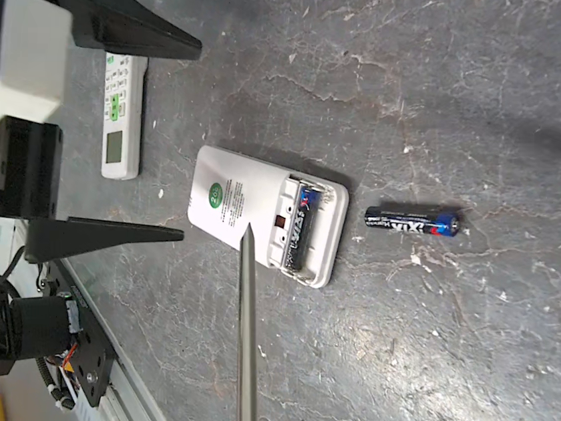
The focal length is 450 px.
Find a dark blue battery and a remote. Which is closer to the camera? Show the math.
Dark blue battery: pixel (385, 219), depth ≈ 20.8 cm
Remote: pixel (123, 77), depth ≈ 40.4 cm
Compare the depths: 20.8 < 40.4
Answer: dark blue battery
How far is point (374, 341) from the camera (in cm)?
22.3
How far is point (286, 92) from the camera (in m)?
0.27
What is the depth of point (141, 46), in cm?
25.4
